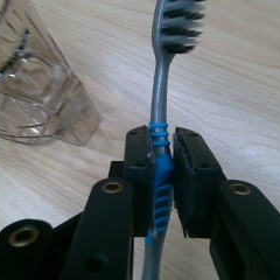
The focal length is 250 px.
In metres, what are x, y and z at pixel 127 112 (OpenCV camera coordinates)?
(-0.009, -0.021, 0.191)

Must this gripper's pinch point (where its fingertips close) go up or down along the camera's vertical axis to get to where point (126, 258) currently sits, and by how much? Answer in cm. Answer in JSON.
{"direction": "down", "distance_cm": 1.7}

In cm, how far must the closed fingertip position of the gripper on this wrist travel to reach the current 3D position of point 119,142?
7.6

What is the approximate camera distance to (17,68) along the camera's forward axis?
109mm

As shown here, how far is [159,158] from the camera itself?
9.8cm

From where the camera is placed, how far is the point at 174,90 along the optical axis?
19.2 cm

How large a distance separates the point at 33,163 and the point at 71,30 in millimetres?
119

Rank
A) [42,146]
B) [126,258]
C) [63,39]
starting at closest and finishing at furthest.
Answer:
[126,258] → [42,146] → [63,39]

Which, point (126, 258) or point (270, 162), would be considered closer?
point (126, 258)

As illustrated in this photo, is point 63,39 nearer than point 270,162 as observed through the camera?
No

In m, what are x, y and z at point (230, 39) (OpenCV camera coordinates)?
(0.072, -0.080, 0.200)

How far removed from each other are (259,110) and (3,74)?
0.527 ft

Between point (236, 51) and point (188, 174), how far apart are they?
15.2 cm

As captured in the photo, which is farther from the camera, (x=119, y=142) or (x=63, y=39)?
(x=63, y=39)

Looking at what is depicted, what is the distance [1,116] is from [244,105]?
0.156 m

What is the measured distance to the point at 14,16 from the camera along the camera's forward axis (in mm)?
103

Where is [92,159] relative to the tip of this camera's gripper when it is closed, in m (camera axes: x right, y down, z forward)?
(-0.043, 0.007, 0.071)

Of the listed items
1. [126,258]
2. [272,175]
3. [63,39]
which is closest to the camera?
[126,258]

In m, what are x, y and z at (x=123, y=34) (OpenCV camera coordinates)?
(-0.014, -0.089, 0.213)

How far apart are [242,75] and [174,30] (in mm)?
115

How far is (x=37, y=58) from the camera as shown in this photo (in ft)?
0.361

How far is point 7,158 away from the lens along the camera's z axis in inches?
7.56

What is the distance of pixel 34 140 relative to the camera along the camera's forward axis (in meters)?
0.180

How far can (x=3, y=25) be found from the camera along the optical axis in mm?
98

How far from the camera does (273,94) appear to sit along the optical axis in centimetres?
18.2

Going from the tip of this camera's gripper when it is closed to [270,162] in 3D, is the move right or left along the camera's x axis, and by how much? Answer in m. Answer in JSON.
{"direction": "right", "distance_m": 0.078}

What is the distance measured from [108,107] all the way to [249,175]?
11.1cm
